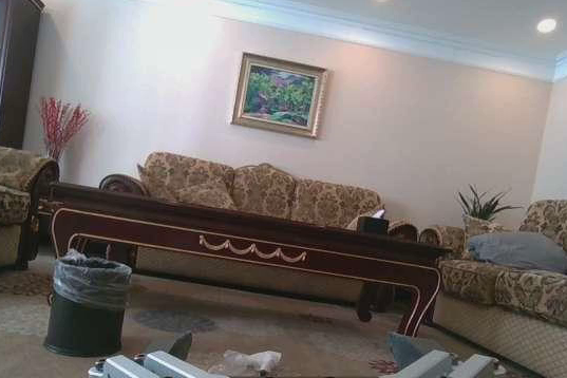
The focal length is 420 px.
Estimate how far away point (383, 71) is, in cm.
383.8
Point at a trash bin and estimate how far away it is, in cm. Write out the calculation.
Position in the image: (91, 285)
Opposite edges: (52, 300), (124, 310)
Apparent size = √((124 − 52)² + (310 − 300)²) = 73 px
Real size ≈ 20.6 cm
Depth = focal length × real size ÷ apparent size = 420 × 20.6 ÷ 73 = 118.5 cm
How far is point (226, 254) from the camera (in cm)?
174.3
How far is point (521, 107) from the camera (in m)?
3.949
